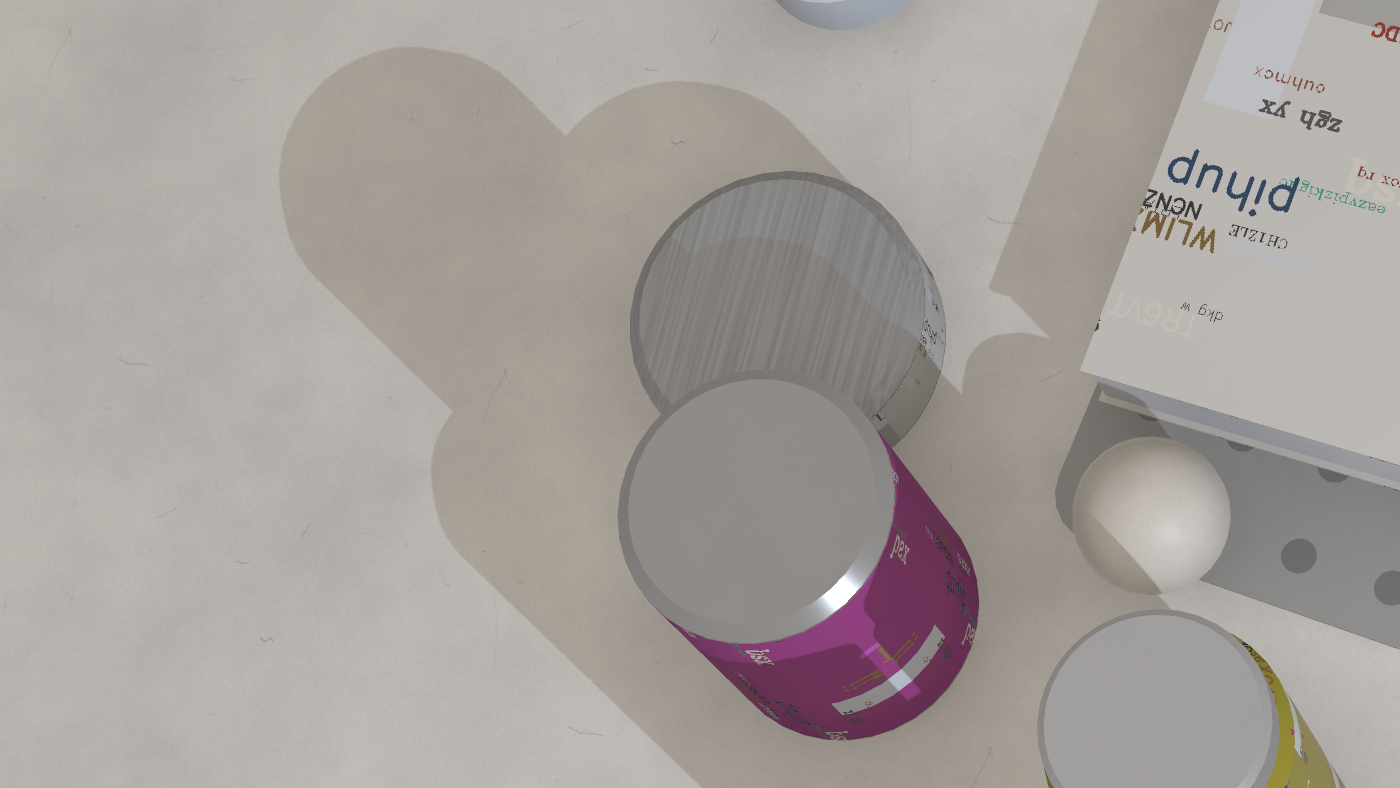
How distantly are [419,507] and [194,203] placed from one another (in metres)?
0.124

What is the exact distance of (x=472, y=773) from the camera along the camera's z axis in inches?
54.02

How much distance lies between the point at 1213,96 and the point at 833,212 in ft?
0.361

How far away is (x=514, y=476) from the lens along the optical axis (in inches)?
55.01

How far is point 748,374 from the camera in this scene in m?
1.270

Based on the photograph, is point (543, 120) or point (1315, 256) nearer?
point (1315, 256)

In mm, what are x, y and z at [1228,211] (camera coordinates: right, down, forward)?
(145, -50, 1333)

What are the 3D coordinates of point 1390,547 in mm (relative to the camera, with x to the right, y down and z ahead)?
(187, 42, 1320)

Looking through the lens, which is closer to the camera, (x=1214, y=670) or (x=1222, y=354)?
(x=1214, y=670)

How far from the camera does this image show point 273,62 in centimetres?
146.1

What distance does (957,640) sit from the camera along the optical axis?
1.326m

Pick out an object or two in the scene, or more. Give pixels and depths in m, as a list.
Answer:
- can (798, 554): 1.248 m

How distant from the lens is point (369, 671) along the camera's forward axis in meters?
1.390

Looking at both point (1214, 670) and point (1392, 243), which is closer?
point (1214, 670)

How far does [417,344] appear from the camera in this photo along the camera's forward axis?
1419mm

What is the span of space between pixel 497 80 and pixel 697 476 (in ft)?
0.716

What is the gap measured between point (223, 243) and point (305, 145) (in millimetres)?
38

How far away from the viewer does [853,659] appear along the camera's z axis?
1278 millimetres
